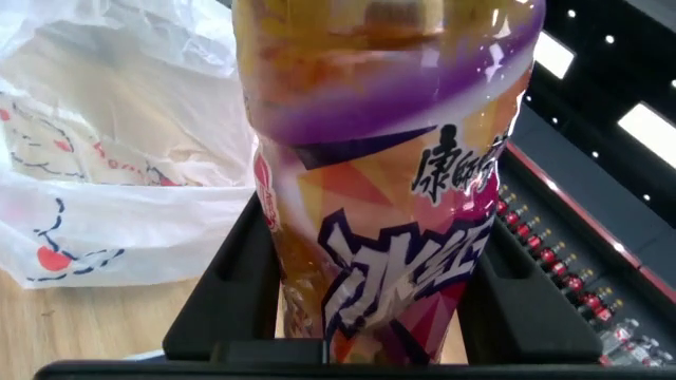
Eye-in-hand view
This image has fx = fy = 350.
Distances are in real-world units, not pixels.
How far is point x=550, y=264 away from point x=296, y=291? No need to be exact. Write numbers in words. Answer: two hundred centimetres
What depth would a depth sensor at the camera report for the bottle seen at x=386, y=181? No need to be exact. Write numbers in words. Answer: seven centimetres
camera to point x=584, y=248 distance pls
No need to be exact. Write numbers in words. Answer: one hundred seventy-five centimetres
